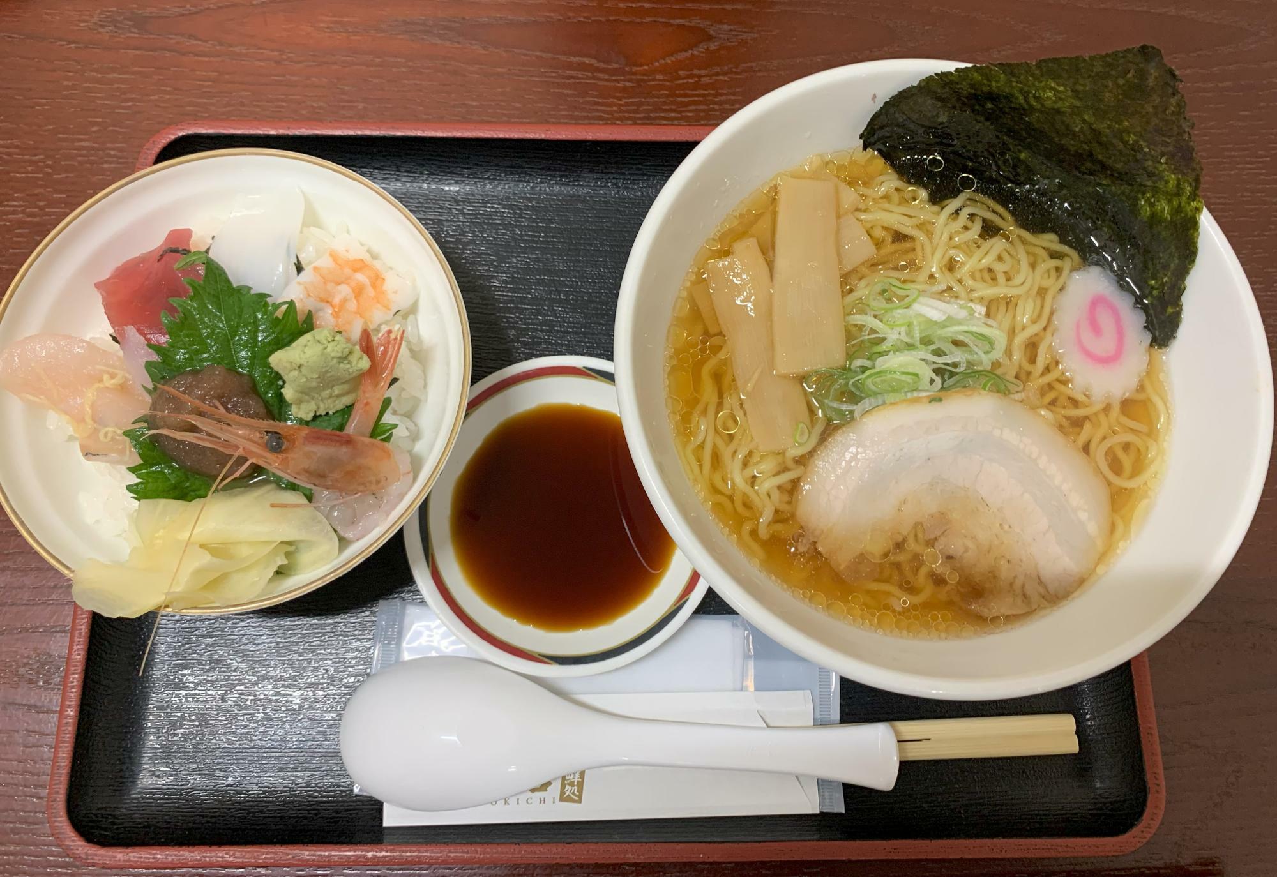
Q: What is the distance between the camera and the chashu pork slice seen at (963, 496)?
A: The depth is 237 mm.
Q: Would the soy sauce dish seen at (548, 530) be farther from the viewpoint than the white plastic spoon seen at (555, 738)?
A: Yep
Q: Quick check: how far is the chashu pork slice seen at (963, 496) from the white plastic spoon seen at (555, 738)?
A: Close to 138 mm.
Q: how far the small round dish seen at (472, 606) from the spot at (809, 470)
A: About 116 mm apart.
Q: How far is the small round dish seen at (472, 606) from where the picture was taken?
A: Looks like 268 mm.
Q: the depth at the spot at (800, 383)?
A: 246 mm or so.
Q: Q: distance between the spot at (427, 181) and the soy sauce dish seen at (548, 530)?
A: It comes to 133 mm.
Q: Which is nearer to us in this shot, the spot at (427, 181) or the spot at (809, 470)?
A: Pretty sure it's the spot at (809, 470).
